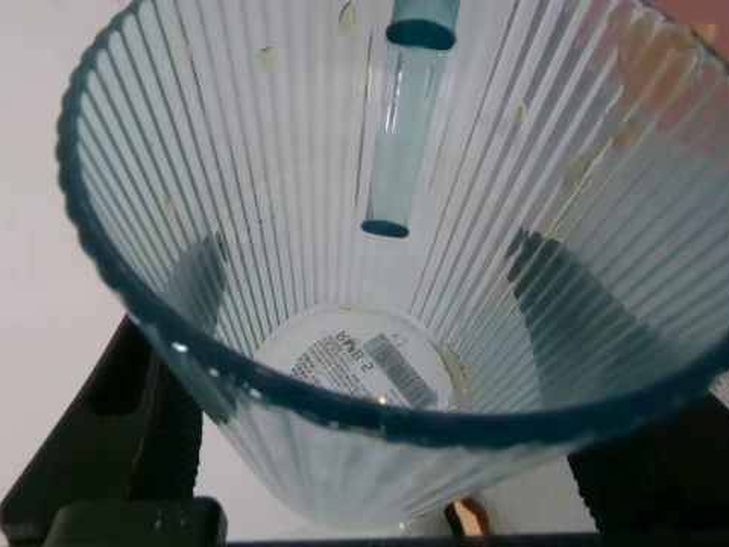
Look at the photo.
Does point [123, 401] fall at a range of less than 4 centimetres from the camera? (yes/no)
=> No.
How distant is point [687, 506] from point [34, 327]?
=> 41.3 centimetres.
Based on this photo, what's the distance between point [706, 444] and point [123, 401]?
=> 8.8 centimetres.
